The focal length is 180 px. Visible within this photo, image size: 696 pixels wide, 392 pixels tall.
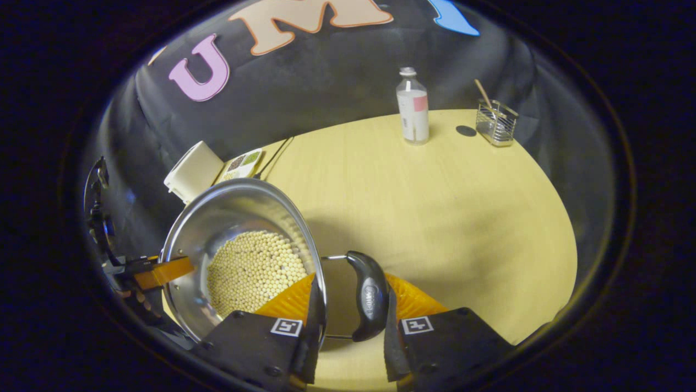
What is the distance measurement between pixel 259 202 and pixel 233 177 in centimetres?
38.9

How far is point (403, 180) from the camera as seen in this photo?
1.028 feet

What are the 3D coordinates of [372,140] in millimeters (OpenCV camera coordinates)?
(60, -156, 414)

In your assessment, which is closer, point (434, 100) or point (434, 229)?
point (434, 229)

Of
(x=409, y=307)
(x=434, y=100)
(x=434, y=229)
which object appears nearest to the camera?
(x=409, y=307)

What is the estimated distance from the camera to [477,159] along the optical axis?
29.0 centimetres

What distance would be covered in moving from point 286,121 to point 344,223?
0.422 m

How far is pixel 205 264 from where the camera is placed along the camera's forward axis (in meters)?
0.195

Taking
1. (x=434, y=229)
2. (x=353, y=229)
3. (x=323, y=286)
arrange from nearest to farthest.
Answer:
(x=323, y=286), (x=434, y=229), (x=353, y=229)

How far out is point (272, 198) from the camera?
0.561 ft

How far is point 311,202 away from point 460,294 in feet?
1.020

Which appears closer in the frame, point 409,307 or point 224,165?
point 409,307

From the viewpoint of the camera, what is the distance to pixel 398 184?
0.310m

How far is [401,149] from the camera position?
14.39 inches

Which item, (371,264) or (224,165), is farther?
(224,165)

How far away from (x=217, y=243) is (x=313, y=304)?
227 mm

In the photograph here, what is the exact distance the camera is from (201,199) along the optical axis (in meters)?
0.188

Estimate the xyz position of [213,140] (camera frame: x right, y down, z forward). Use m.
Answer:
(-0.505, -0.239, 0.490)

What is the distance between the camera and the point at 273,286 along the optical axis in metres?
0.168

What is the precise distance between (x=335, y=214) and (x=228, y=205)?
0.176m

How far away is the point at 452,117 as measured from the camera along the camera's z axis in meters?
0.398

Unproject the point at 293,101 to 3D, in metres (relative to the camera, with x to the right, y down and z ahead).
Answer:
(-0.159, -0.312, 0.430)

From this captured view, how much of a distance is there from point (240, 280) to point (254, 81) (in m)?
0.548
